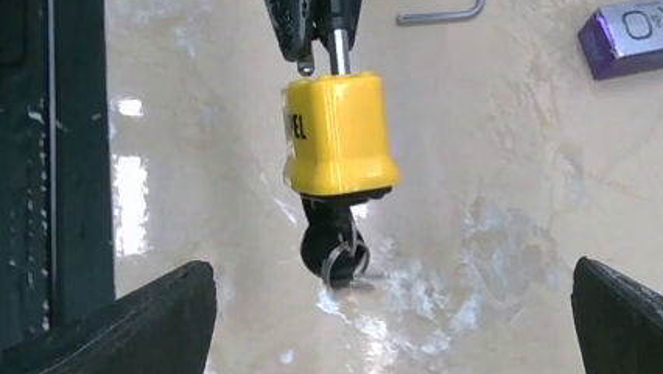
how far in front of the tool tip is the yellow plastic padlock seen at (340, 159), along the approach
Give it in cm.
4.1 cm
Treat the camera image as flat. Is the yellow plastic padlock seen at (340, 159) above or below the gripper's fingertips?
Above
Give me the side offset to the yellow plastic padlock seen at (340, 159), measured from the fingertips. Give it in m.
Left by 0.016 m
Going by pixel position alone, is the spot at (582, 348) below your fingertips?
Yes
